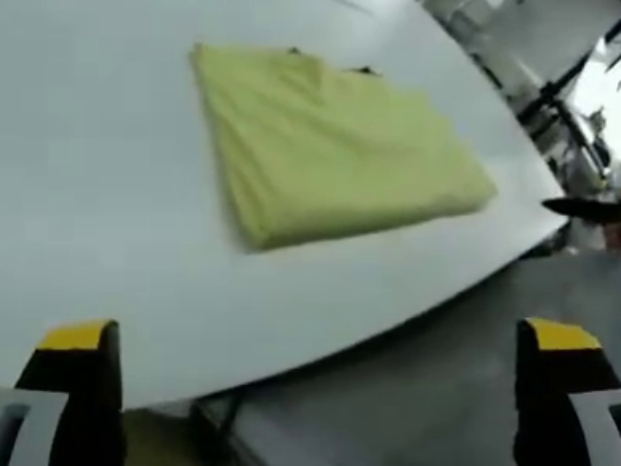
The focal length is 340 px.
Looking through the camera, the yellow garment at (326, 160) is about 0.284 meters away.
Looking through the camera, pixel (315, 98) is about 0.329 meters away.
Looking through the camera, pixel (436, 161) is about 0.379 meters away.
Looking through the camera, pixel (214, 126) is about 0.254 meters away.
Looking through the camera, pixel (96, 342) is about 0.080 meters away.
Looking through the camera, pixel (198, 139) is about 0.242 meters away.
